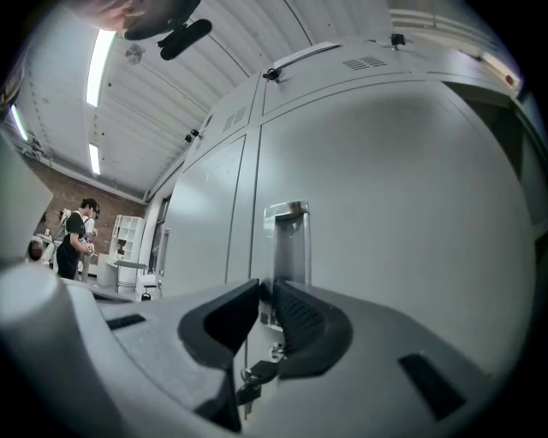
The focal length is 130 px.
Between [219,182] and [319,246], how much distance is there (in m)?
0.165

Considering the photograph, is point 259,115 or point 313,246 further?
point 259,115

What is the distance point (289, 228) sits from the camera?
11.6 cm

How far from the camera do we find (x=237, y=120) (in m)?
0.237

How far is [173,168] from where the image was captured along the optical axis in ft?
6.767

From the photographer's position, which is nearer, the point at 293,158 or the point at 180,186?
the point at 293,158

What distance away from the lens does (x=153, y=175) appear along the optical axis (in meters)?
2.406

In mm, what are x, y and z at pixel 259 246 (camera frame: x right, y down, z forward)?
(-8, 27, 121)

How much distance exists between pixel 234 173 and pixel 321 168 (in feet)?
0.387

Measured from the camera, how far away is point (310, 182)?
0.346 ft

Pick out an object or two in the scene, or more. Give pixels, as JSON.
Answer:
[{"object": "flush grey metal locker door", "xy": [402, 214]}]

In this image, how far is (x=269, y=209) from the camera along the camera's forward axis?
0.122 metres

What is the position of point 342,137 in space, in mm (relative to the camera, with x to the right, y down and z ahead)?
(69, -76, 99)

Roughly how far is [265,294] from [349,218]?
9.5 cm

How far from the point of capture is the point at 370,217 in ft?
0.240

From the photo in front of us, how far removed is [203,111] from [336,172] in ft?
6.594

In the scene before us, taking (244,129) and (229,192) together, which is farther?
(244,129)

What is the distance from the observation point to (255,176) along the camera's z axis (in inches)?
5.73
